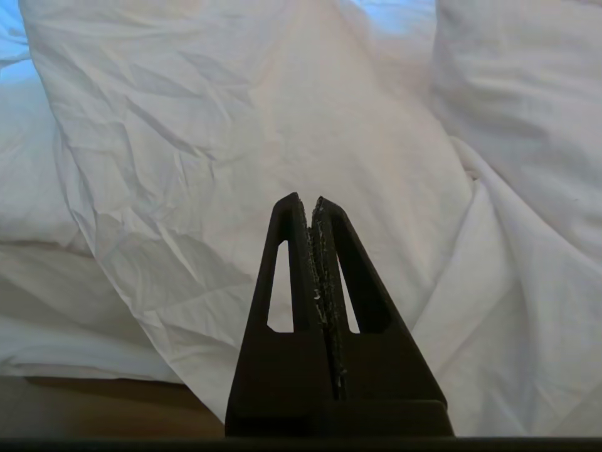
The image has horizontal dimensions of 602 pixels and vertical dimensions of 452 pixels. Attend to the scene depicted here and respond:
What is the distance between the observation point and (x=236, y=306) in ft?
0.998

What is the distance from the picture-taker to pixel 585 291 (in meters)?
0.239

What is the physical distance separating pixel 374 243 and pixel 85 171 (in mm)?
263

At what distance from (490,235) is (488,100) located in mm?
103

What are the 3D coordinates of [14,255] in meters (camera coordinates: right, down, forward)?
(-0.307, 0.032, 0.417)

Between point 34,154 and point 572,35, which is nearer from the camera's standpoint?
point 572,35

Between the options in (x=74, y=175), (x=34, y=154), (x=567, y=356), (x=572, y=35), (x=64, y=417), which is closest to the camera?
(x=567, y=356)

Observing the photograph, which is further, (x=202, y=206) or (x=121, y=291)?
(x=121, y=291)

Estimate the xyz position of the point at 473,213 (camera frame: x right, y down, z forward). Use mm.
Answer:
(116, -9, 281)

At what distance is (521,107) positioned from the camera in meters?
0.289

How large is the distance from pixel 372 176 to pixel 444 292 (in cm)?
9.3

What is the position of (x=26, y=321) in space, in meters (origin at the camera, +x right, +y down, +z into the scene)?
(-0.350, 0.121, 0.495)

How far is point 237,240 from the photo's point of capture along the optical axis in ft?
0.988

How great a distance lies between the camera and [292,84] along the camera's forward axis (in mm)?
323

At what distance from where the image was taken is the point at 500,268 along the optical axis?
0.267 meters

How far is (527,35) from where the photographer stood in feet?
0.991

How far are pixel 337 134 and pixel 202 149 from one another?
108mm

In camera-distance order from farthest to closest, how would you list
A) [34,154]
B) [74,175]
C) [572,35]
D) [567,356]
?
[34,154], [74,175], [572,35], [567,356]

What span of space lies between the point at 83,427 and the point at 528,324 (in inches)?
31.61

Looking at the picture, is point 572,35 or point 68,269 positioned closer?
point 572,35

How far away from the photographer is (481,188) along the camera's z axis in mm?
290

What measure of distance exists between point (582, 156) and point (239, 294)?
0.246 meters

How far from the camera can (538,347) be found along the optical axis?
0.804 ft
